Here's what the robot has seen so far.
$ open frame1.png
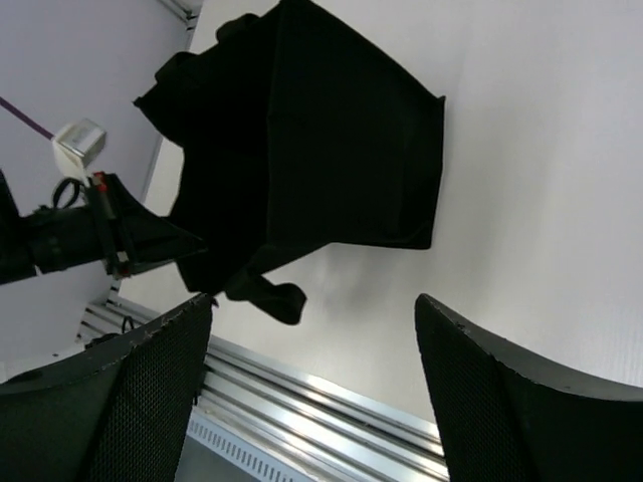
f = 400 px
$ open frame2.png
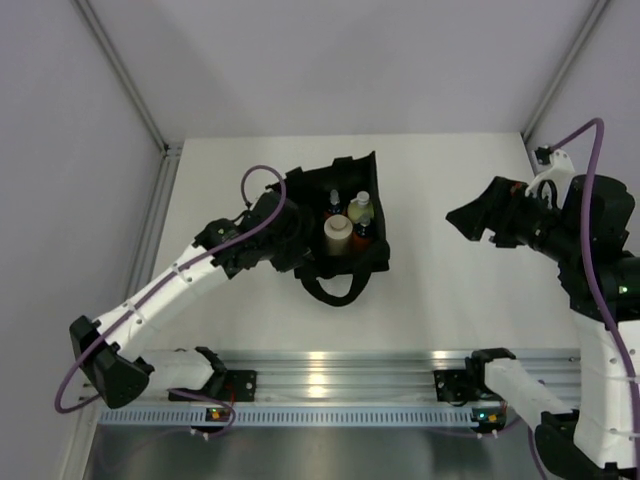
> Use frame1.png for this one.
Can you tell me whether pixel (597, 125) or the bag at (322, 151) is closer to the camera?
bag at (322, 151)
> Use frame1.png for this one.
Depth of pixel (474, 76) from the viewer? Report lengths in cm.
52.6
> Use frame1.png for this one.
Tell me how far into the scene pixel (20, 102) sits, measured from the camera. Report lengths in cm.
73.0
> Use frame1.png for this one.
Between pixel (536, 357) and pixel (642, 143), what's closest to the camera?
pixel (536, 357)
